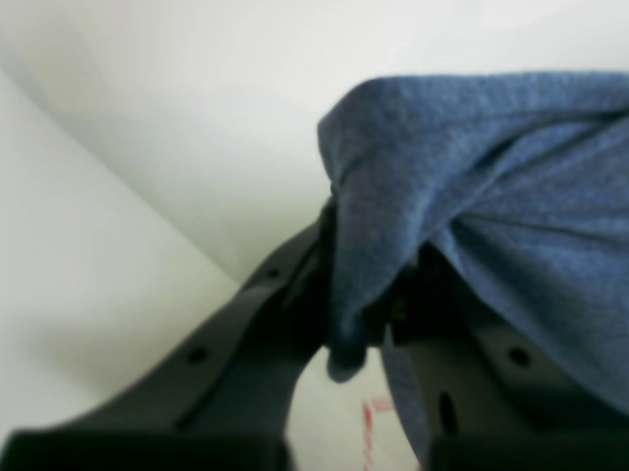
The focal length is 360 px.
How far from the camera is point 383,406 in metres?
0.52

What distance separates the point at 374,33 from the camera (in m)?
0.40

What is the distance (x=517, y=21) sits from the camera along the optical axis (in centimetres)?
37.1

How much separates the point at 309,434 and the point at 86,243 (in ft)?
1.35

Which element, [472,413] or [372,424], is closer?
[472,413]

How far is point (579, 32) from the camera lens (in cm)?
36.9

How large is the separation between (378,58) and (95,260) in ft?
1.44

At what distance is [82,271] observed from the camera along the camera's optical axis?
48.6cm

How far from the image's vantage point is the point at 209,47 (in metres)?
0.43

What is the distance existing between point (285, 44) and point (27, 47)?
0.28 meters

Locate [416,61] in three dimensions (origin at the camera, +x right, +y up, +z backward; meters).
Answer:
(0.122, 0.209, -0.415)

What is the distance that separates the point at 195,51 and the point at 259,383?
0.45m

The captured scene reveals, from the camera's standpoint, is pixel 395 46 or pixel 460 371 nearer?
pixel 460 371

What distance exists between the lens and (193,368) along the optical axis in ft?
0.20

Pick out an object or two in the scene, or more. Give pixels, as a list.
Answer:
- t-shirt (559, 229)

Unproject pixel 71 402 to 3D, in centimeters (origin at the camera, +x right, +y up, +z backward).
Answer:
(-27.7, -19.3, -44.5)

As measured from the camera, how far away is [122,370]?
19.96 inches

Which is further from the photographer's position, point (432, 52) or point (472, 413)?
point (432, 52)
